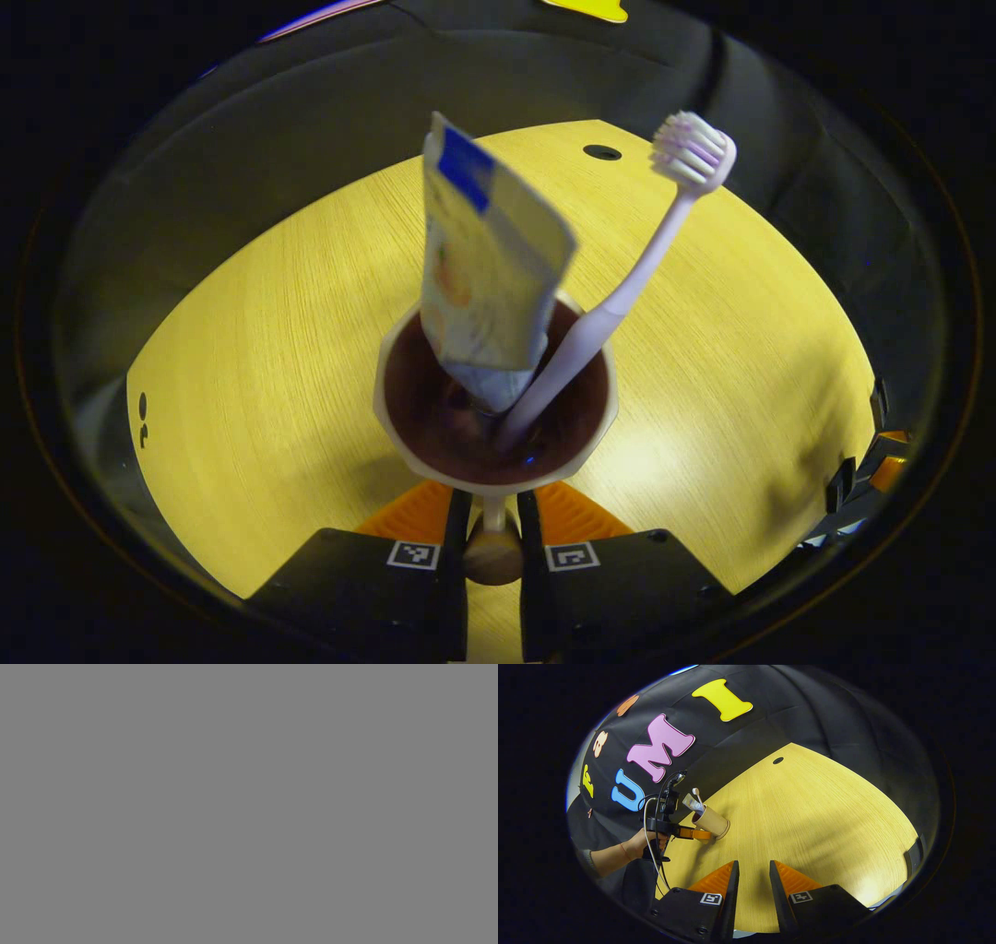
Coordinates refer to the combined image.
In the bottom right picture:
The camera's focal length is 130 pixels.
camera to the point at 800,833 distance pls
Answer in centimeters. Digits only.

22

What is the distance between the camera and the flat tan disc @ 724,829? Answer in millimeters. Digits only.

394

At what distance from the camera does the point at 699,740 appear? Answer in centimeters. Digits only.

47

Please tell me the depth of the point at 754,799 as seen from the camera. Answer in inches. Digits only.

16

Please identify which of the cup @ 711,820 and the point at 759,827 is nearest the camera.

point at 759,827

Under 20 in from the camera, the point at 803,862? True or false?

true

